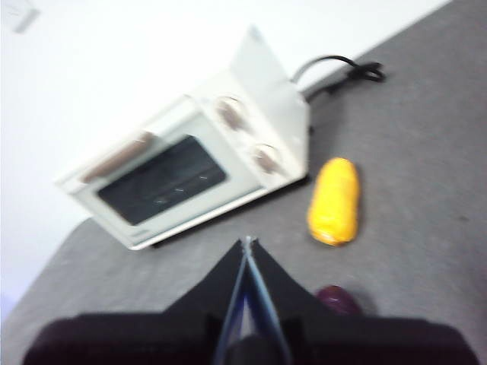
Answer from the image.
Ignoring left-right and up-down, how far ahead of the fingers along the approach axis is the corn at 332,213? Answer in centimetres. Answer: 20.5 centimetres along the approach axis.
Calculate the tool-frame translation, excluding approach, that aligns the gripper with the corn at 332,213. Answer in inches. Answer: The gripper should go 3.4 inches right and 3.5 inches down.
